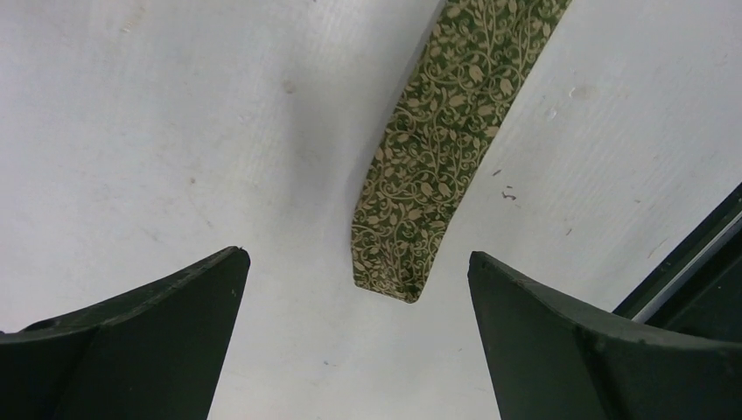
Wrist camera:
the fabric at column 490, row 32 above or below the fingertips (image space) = Above
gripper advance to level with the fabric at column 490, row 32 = 9.2 cm
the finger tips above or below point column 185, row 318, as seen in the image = Above
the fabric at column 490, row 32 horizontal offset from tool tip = Right 6.0 cm
